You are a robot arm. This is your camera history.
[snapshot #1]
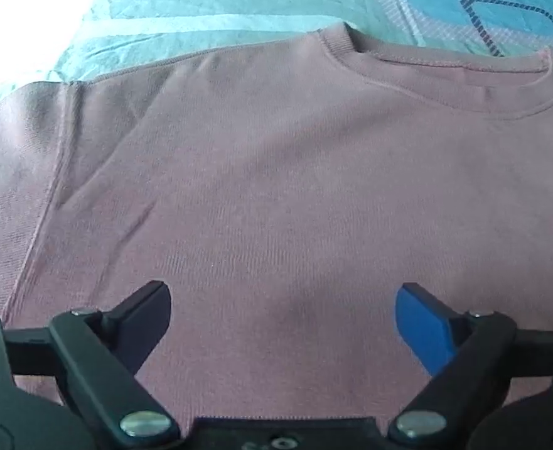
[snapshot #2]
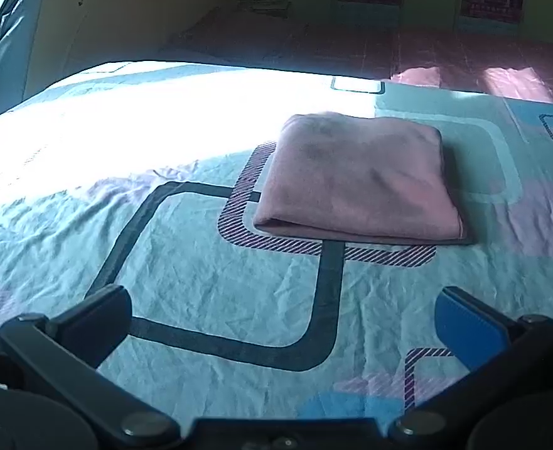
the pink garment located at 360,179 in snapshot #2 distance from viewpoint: 54.3 centimeters
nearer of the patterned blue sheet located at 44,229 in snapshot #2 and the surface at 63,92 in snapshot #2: The patterned blue sheet located at 44,229 in snapshot #2
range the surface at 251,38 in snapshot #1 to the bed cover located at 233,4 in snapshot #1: 5.5 centimeters
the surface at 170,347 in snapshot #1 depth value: 19.4 centimeters
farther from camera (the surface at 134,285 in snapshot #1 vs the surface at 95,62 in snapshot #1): The surface at 95,62 in snapshot #1
